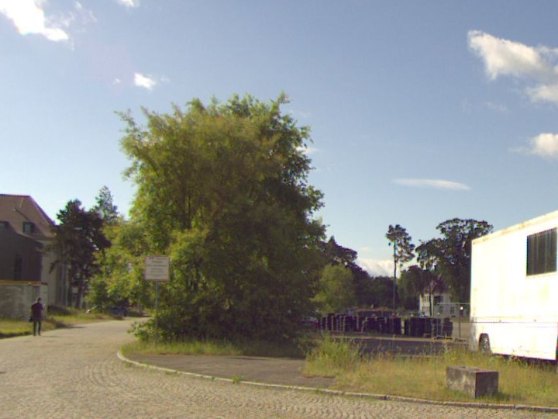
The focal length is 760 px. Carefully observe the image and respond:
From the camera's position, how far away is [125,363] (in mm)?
18974

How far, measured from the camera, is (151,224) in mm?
29470

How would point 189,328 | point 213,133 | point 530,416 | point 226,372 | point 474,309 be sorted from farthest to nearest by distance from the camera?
point 213,133 > point 189,328 > point 474,309 > point 226,372 > point 530,416

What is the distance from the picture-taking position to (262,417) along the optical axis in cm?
1062

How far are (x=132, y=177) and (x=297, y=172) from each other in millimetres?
12214

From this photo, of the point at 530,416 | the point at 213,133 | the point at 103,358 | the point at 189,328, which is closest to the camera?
the point at 530,416

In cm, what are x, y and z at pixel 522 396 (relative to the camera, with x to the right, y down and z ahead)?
(417, 305, 1247)

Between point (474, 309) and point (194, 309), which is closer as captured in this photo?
point (474, 309)

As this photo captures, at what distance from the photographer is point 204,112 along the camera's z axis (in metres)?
26.9

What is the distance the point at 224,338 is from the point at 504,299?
9.31 m

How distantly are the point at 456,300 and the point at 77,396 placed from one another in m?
30.3

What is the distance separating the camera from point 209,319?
25.8 m

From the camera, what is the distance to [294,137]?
36515 millimetres

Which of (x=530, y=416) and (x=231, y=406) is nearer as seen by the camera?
(x=530, y=416)

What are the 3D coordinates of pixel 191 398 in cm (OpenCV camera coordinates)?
(-143, 297, 1255)

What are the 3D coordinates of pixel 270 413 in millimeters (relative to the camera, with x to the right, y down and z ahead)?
(-119, 2837, 10962)

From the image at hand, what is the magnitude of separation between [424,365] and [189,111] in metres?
13.9

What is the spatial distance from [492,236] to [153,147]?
12117 millimetres

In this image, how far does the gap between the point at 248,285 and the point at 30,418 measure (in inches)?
659

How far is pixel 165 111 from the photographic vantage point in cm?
2646

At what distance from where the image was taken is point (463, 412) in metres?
11.1

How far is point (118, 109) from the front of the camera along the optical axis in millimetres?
27828

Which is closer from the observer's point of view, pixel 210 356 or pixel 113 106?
pixel 210 356
